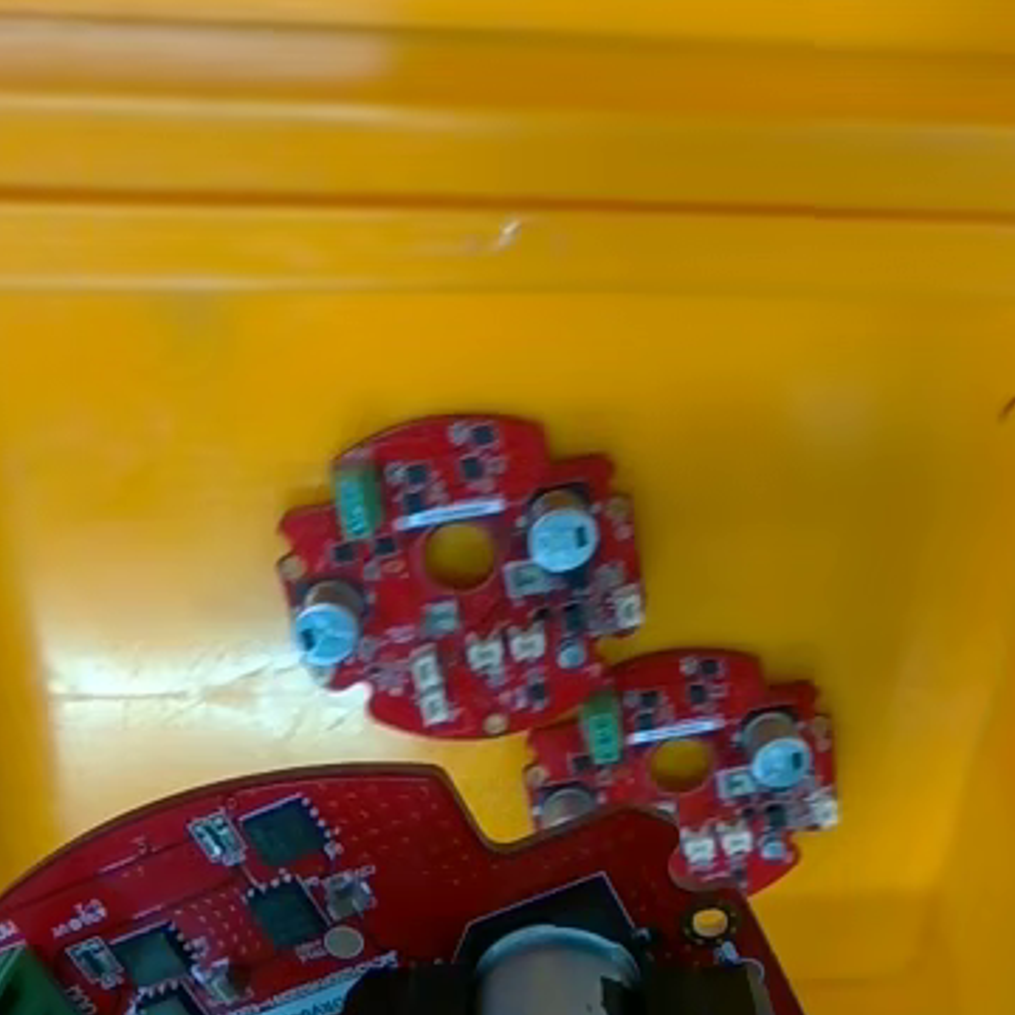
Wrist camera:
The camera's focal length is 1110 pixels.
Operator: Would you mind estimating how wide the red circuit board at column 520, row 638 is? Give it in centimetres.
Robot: About 9.0 centimetres across.
